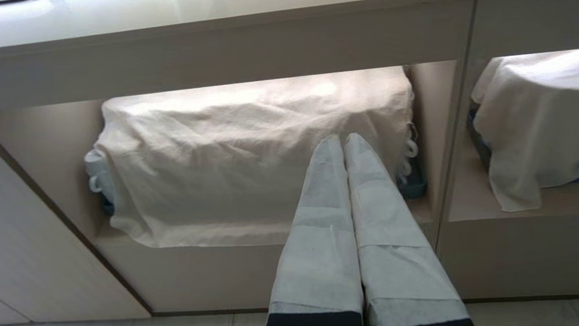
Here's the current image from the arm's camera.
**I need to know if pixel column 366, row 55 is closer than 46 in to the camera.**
yes

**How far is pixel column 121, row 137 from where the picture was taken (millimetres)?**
approx. 925 mm

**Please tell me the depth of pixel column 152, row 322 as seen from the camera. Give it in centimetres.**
approx. 120.7 cm

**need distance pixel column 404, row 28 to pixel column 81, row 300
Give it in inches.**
approx. 45.4 in

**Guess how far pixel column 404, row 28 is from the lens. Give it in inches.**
approx. 20.5 in

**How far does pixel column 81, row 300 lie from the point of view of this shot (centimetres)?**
approx. 114.0 cm

